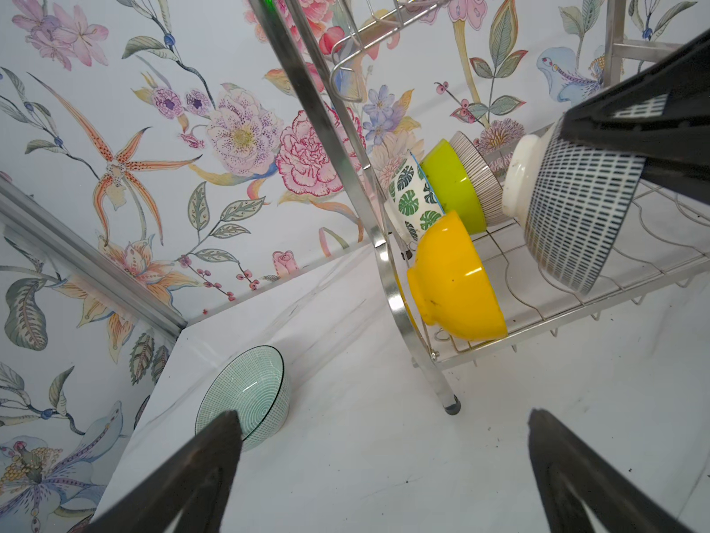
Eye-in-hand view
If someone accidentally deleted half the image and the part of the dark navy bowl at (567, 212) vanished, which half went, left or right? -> right
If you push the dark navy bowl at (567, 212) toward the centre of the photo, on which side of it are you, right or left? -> right
